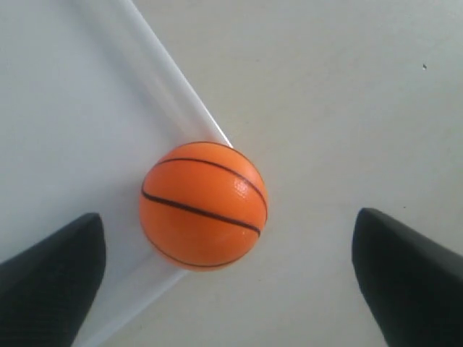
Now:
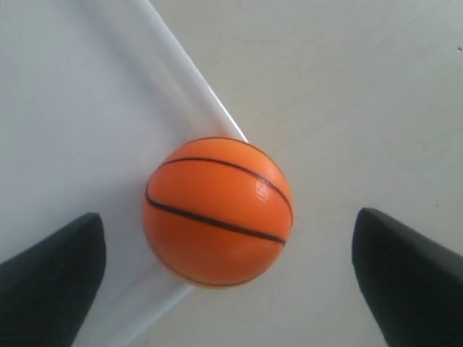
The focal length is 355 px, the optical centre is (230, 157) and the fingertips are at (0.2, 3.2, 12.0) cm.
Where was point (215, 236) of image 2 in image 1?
[203, 224]
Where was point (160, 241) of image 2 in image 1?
[155, 228]
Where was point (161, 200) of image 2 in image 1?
[157, 194]
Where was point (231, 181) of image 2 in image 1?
[216, 178]
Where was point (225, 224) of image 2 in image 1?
[210, 214]
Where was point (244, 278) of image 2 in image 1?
[227, 260]
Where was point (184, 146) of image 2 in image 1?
[176, 148]
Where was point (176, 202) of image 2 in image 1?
[169, 195]
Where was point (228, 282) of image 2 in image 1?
[214, 264]
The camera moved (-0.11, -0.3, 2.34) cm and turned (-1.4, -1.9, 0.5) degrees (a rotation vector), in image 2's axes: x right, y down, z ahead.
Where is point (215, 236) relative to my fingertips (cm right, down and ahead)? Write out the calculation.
In image 1: (203, 224)
Lens distortion: small
Corrected for the turn = (203, 224) rotated by (1.4, 1.9, -0.5) degrees = (215, 215)
Disparity in y = 215 - 236 = -21 px
Pixels from centre = 215 - 157 = 58 px
Depth = (focal length * move down - pixels from centre * move ahead) / disparity = (355 * (-0.3) - 58 * 2.34) / (-21) = (-106.5 - 135.72) / (-21) = -242.22 / (-21) = 11.5 cm
Right of the camera = (x - centre x) * depth / focal length = (215 - 230) * 11.5 / 355 = -0.5 cm
Down from the camera = (y - centre y) * depth / focal length = (236 - 157) * 11.5 / 355 = 2.6 cm
Offset = (right, down, depth) - fingertips = (-0.5, 2.6, 11.5) - (0.2, 3.2, 12.0) = (-0.7, -0.6, -0.5) cm
Is that point where the fingertips would close? yes
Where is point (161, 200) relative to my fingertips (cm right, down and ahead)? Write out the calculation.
In image 1: (157, 194)
Lens distortion: small
Corrected for the turn = (157, 194) rotated by (1.4, 1.9, -0.5) degrees = (170, 186)
Disparity in y = 186 - 200 = -14 px
Pixels from centre = 186 - 157 = 29 px
Depth = (focal length * move down - pixels from centre * move ahead) / disparity = (355 * (-0.3) - 29 * 2.34) / (-14) = (-106.5 - 67.86) / (-14) = -174.36 / (-14) = 12.5 cm
Right of the camera = (x - centre x) * depth / focal length = (161 - 230) * 12.5 / 355 = -2.4 cm
Down from the camera = (y - centre y) * depth / focal length = (200 - 157) * 12.5 / 355 = 1.5 cm
Offset = (right, down, depth) - fingertips = (-2.4, 1.5, 12.5) - (0.2, 3.2, 12.0) = (-2.6, -1.7, 0.5) cm
Is that point where the fingertips would close? maybe
